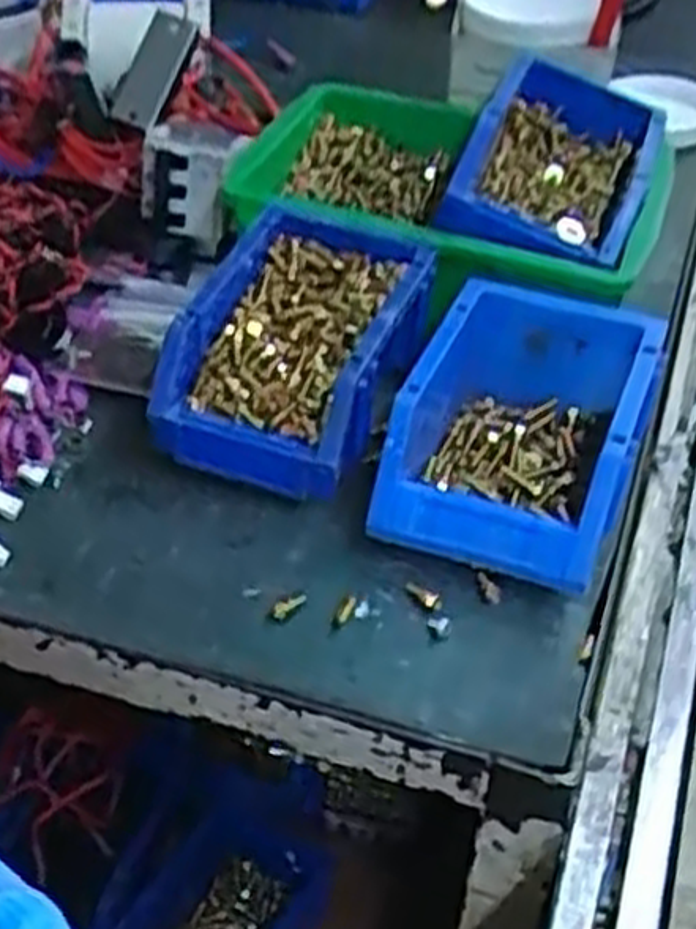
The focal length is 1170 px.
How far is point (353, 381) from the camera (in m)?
0.59
